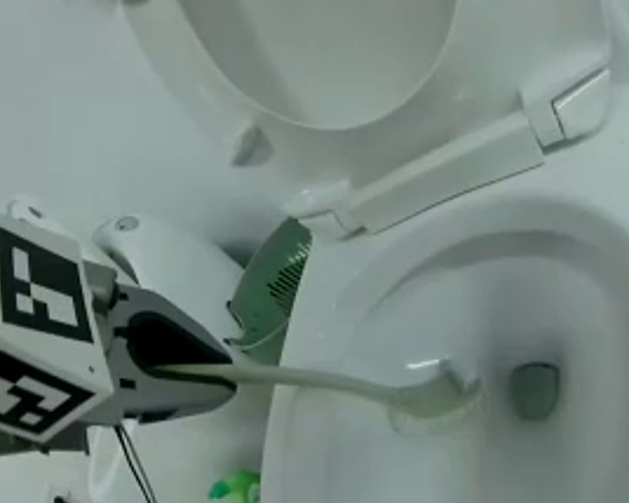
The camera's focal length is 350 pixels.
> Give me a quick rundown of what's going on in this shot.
A gripper with black-and-white square markers is holding a pale, long-handled brush inside a white toilet bowl. The seat is raised, and a green slotted object sits beside the bowl. Something bright green is partly visible at the bottom edge.
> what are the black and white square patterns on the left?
Fiducial markers
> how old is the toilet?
Can't tell from the photo.
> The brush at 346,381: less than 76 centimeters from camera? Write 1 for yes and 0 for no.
1
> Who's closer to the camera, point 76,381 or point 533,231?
point 76,381
